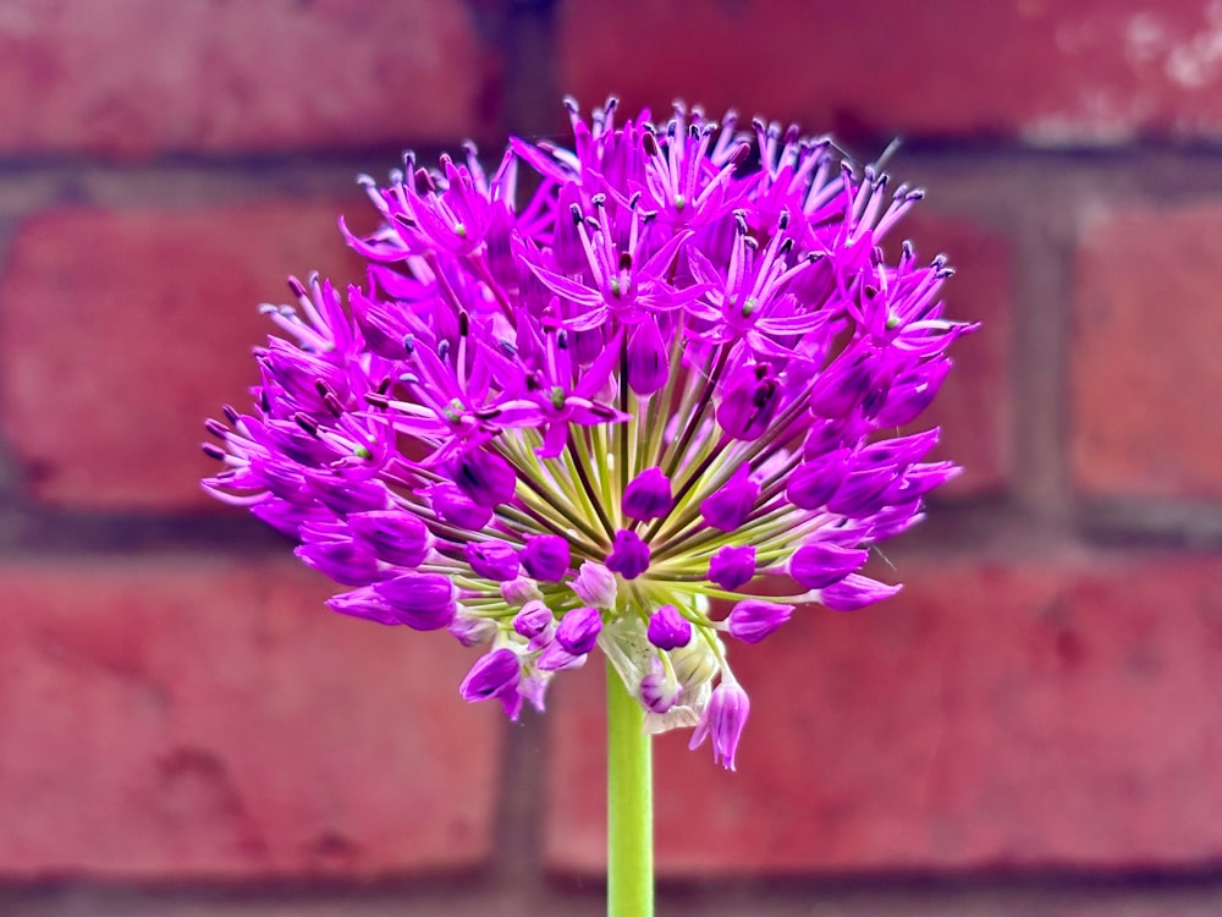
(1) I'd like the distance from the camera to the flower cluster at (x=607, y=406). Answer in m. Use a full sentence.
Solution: The flower cluster at (x=607, y=406) has a depth from the camera of 0.160 m.
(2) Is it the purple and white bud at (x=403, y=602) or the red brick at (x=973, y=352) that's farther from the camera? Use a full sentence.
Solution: For the purple and white bud at (x=403, y=602) versus the red brick at (x=973, y=352), the deeper object is the red brick.
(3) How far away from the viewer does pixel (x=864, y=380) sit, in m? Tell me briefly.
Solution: The camera is separated from pixel (x=864, y=380) by 0.160 m.
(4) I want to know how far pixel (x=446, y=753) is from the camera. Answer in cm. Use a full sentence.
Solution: The estimated depth of pixel (x=446, y=753) from the camera is 28.5 cm.
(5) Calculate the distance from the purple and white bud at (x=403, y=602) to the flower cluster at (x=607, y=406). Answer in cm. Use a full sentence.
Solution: A string stretched from the purple and white bud at (x=403, y=602) to the flower cluster at (x=607, y=406) would measure 3.6 cm.
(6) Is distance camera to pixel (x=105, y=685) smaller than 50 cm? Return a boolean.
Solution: true
